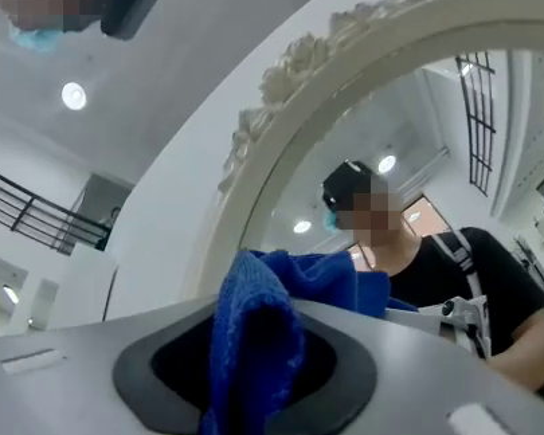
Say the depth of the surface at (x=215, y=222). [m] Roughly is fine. 0.22 m
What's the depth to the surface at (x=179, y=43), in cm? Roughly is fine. 236 cm
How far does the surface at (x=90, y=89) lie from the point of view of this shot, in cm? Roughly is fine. 231 cm
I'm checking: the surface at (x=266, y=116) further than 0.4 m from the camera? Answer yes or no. No
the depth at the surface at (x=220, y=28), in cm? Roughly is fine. 238 cm
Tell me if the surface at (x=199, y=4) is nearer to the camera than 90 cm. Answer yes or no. No
